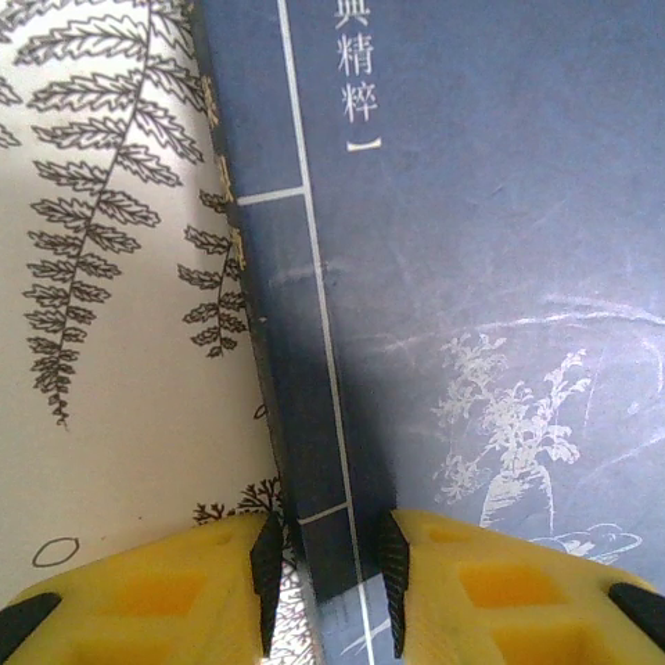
- What lateral offset separates the blue book from the gripper's fingertips? [centimeters]
- right by 2.5 centimeters
- How far must you still advance to be level with the blue book? [centimeters]
- 1.6 centimeters
